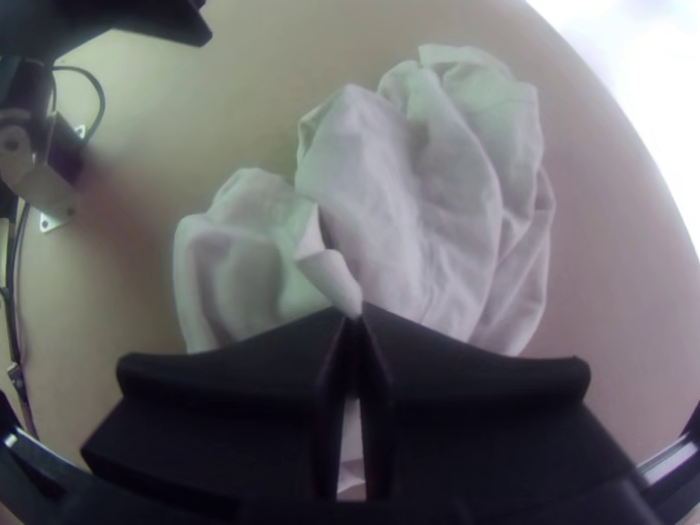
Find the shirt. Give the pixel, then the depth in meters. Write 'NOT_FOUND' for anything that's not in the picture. (433, 223), 0.17 meters
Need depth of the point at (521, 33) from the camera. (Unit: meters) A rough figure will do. 0.33
